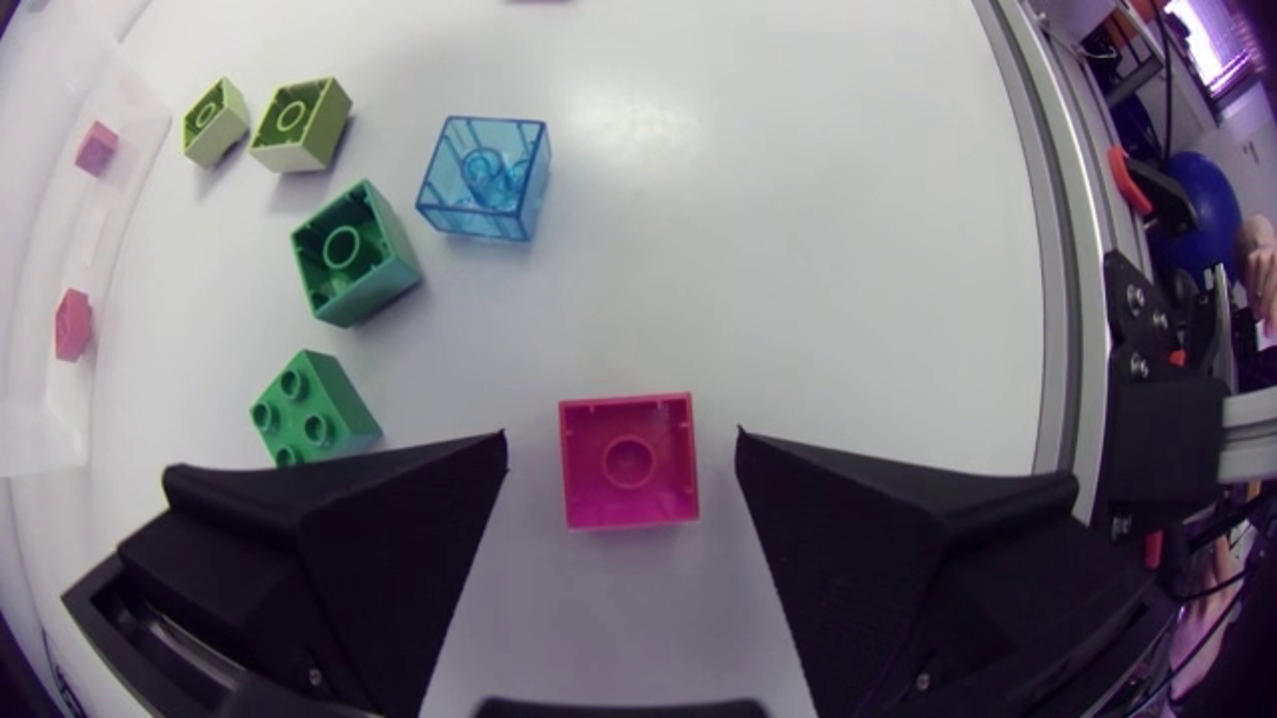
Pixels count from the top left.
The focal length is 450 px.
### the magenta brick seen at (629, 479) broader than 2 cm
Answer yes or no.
Yes

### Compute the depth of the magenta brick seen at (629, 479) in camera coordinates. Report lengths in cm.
The magenta brick seen at (629, 479) sits about 10.5 cm away.

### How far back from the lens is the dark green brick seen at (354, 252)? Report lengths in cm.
Looks like 11.3 cm.

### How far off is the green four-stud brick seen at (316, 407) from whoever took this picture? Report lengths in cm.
Somewhere near 10.7 cm.

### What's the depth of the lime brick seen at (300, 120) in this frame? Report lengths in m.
Approximately 0.123 m.

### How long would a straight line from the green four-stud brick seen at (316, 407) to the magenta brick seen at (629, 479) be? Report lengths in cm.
Around 9.0 cm, point to point.

